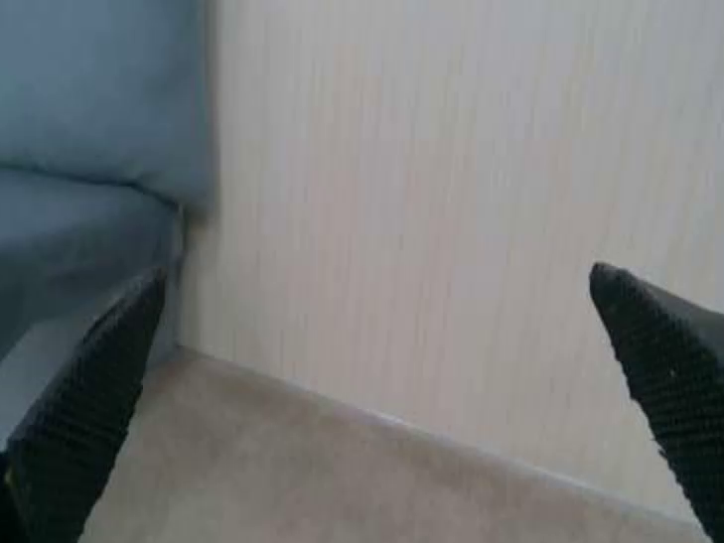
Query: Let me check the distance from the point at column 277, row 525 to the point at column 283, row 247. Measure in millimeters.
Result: ~425 millimeters
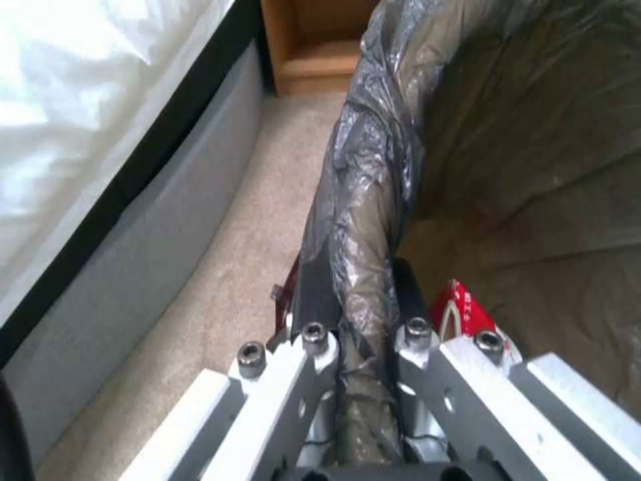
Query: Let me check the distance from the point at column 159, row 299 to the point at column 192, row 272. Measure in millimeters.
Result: ~100 millimeters
